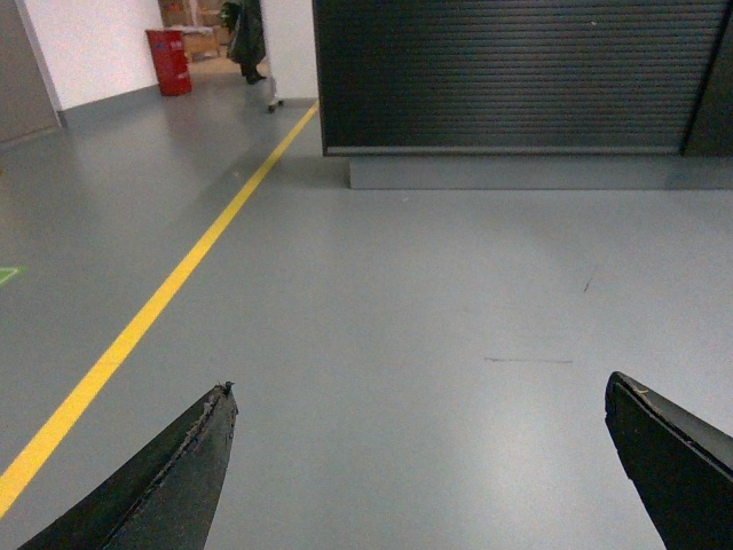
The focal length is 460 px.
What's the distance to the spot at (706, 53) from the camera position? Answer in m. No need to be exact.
1.52 metres.
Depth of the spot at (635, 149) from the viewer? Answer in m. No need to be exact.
1.68 metres.
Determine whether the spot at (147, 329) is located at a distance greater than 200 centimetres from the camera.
No.
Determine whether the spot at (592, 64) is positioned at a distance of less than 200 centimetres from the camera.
Yes.
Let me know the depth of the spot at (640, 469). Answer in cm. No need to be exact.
9 centimetres.
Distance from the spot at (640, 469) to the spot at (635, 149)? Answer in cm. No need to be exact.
190 centimetres.
